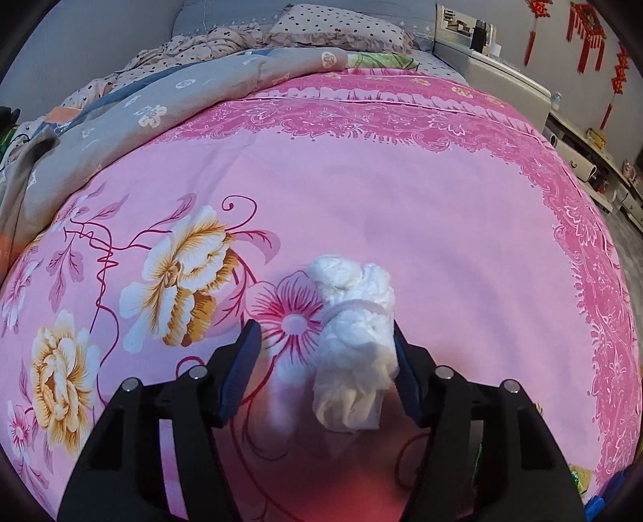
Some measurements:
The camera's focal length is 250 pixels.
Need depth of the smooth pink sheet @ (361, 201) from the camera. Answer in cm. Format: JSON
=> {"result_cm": 17.0}
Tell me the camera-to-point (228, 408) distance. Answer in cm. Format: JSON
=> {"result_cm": 6.7}
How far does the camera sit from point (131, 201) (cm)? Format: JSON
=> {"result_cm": 17.7}
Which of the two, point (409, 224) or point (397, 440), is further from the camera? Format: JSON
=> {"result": "point (409, 224)"}
